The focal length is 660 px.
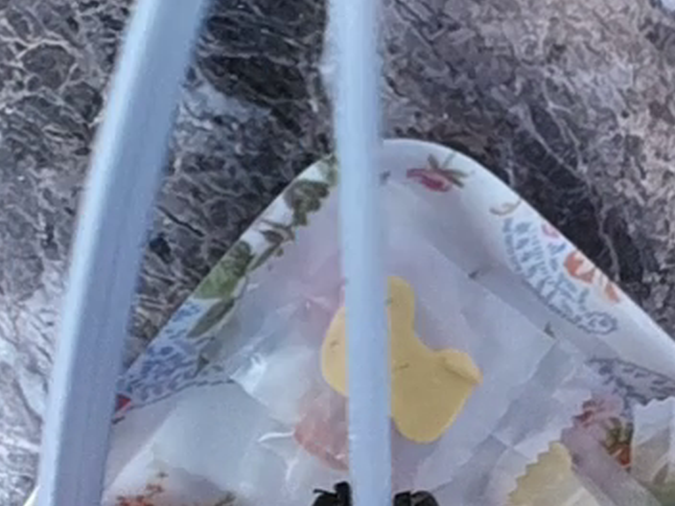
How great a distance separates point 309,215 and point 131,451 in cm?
5.2

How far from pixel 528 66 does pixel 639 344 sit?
0.183 ft

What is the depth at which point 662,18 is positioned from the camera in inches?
4.73

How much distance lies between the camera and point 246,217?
0.372ft

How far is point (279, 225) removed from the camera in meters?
0.10

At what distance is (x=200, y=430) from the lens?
0.359ft

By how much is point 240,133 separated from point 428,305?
0.143 feet

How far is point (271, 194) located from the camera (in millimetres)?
114

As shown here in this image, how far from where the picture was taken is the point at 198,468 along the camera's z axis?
0.11m

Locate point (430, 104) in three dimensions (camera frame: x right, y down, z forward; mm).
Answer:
(17, -27, 116)

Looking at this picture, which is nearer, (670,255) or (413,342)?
(413,342)

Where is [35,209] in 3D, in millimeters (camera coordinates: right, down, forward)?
(-54, -7, 109)

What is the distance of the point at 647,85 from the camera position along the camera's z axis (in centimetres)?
12.1

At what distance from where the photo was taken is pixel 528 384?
0.11 m

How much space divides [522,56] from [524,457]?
7.4 centimetres

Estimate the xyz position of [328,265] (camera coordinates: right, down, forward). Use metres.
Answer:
(-0.001, 0.002, 0.105)

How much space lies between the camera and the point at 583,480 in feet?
0.37

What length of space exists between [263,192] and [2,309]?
0.05m

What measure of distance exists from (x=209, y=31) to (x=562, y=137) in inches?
2.71
